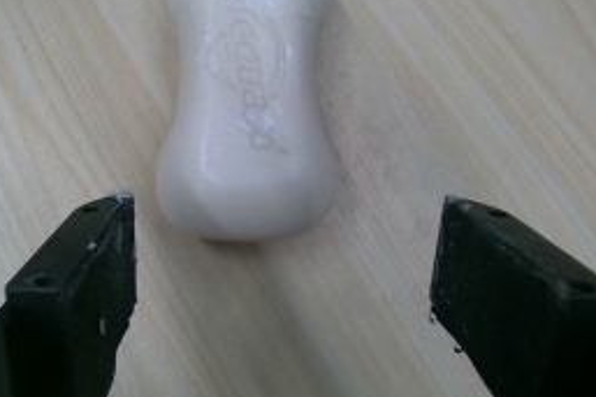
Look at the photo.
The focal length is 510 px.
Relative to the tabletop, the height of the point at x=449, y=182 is 0.0 cm.
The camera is 16.1 cm above the tabletop.
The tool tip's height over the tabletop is 4.9 cm.
